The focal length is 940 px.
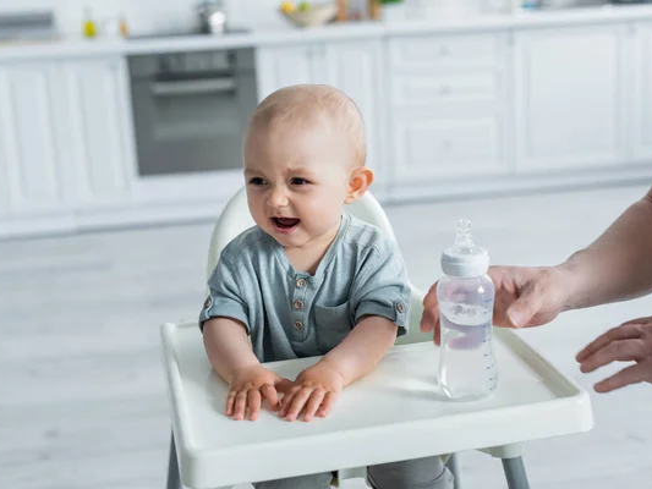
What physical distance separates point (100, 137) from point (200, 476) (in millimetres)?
3669

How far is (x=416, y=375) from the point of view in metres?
1.10

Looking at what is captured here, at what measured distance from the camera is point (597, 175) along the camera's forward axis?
16.0 ft

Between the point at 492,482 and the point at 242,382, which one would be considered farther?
the point at 492,482

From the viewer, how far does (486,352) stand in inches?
40.6

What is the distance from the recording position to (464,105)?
4.64 metres

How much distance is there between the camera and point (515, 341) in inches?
45.7

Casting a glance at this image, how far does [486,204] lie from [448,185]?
0.93ft

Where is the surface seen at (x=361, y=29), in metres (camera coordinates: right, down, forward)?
(0.17, -1.01, 4.43)

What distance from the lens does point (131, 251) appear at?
4031 millimetres

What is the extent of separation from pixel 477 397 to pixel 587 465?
121 cm

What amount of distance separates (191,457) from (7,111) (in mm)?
3746

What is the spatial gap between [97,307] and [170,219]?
4.09 ft

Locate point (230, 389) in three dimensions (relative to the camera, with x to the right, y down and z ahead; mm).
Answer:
(-109, 166, 1075)

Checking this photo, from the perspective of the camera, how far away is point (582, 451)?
7.06 feet

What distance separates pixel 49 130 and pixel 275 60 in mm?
1103

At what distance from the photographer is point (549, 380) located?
3.45 feet

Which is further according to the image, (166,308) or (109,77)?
(109,77)

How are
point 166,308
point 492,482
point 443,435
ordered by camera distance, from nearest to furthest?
1. point 443,435
2. point 492,482
3. point 166,308

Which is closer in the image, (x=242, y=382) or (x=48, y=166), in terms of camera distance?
(x=242, y=382)

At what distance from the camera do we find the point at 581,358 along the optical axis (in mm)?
1093

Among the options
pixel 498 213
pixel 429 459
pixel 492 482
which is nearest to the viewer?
pixel 429 459

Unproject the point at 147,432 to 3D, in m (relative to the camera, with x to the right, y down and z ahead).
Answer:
(-0.45, 0.47, 2.35)
